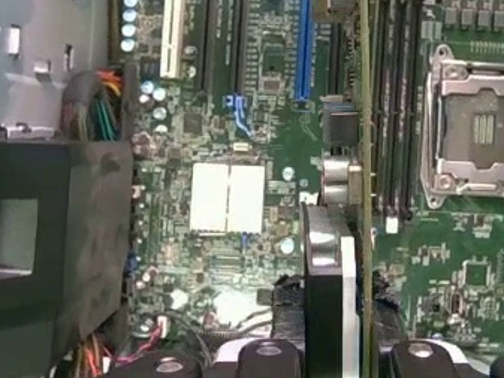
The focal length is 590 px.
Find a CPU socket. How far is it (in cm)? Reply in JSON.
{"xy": [480, 151], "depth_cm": 37.7}
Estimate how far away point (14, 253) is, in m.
0.253
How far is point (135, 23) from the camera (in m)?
0.405
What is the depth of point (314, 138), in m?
0.382
